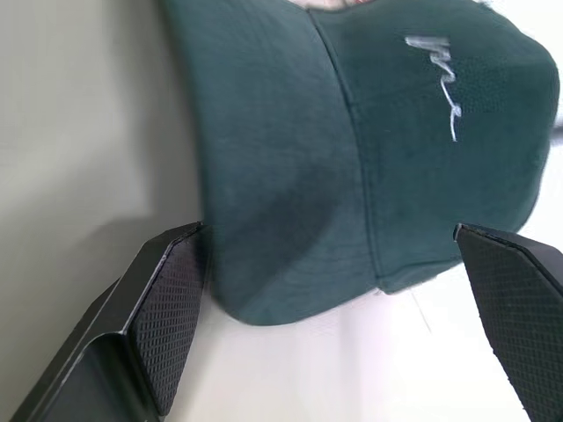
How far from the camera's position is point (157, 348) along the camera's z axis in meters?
0.064

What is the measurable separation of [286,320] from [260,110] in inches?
3.05

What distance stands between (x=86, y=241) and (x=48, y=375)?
3.8 centimetres

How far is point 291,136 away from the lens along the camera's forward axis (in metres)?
0.110

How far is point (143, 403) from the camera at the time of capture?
6.3 cm

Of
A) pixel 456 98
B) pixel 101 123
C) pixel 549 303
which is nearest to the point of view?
pixel 549 303

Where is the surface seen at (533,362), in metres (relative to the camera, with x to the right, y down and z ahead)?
(0.050, 0.030, 0.068)

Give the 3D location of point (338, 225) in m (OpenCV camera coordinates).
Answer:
(0.021, 0.005, 0.120)

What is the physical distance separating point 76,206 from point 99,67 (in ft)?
0.132

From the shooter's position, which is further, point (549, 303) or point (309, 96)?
point (309, 96)

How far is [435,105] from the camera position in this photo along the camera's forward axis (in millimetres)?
135

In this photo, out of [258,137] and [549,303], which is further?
[258,137]

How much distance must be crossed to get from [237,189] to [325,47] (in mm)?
76

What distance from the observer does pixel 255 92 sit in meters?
0.099

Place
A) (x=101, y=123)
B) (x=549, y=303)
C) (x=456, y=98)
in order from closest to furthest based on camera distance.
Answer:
(x=549, y=303), (x=101, y=123), (x=456, y=98)

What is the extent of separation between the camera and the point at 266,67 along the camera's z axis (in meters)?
0.105

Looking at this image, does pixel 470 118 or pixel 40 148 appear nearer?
pixel 40 148

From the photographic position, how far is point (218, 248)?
9.2 cm

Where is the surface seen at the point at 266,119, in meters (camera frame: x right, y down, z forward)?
(-0.003, -0.027, 0.102)

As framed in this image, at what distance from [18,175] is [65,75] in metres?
0.030

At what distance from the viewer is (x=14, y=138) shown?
0.249ft

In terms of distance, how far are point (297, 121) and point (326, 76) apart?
0.088 feet

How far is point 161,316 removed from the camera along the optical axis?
0.219 ft
